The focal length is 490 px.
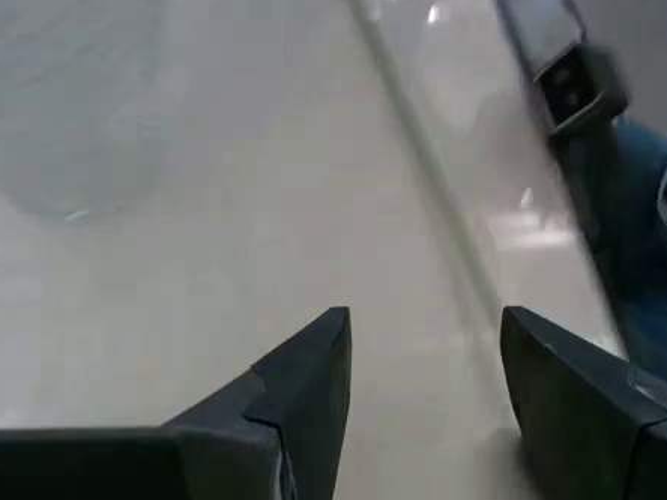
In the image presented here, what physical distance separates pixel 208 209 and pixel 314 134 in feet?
0.226

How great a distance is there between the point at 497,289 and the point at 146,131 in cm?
18.3

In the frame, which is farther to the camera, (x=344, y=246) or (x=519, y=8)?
(x=519, y=8)

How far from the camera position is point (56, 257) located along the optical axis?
0.180 meters

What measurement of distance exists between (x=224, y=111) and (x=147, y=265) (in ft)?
0.268

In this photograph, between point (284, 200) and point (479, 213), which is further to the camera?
point (479, 213)

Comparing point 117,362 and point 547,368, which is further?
point 117,362

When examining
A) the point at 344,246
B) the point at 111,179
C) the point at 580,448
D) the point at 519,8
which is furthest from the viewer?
the point at 519,8

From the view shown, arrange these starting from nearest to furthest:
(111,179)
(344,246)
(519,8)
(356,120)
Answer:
(111,179) → (344,246) → (356,120) → (519,8)

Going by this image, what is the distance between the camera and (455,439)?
0.209 m

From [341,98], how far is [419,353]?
138mm

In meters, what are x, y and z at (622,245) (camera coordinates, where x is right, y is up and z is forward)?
(0.191, 0.003, 0.303)

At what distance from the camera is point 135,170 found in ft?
0.666

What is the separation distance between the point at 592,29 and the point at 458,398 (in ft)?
7.466

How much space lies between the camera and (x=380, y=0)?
0.303 meters

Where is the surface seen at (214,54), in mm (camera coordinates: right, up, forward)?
(-57, 94, 239)

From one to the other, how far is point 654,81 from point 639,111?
28.7cm

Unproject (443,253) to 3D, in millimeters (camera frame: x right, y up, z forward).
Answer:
(57, -2, 246)

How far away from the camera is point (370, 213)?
238mm

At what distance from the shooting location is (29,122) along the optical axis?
0.195m

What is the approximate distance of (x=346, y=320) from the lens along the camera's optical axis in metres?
0.101

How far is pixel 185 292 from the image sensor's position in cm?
19.2

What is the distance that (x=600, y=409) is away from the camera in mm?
63
